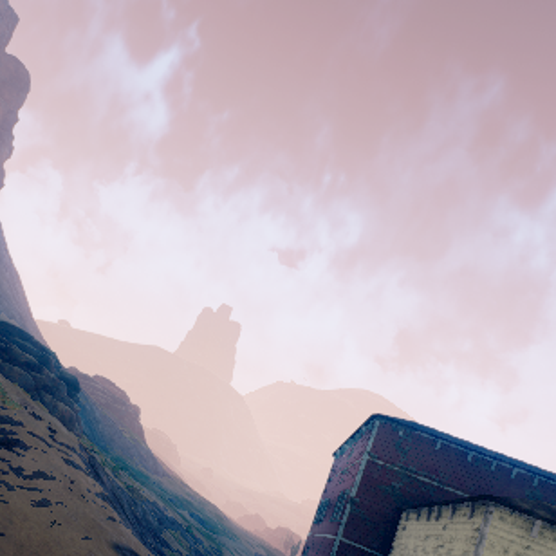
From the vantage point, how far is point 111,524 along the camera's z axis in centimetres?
1737

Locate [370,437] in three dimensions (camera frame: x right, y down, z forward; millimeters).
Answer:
(4358, 7908, 28004)

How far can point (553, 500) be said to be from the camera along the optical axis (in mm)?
27217

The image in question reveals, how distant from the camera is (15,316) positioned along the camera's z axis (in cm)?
6825

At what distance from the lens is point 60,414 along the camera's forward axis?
32.8 m

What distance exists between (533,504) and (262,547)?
180 feet

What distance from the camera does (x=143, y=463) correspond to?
207 feet

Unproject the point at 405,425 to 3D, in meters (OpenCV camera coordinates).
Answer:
(5.96, 7.27, 28.12)

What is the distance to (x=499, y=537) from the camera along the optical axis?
15830 millimetres

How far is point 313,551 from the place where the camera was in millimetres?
33533

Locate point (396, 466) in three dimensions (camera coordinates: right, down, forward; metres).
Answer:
(5.49, 9.15, 27.52)

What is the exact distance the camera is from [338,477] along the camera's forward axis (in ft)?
116

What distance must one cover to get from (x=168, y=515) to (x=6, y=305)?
40.2 meters

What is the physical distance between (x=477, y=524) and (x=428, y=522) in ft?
16.3

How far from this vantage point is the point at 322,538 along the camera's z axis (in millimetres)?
31563

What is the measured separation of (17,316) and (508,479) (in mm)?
60406
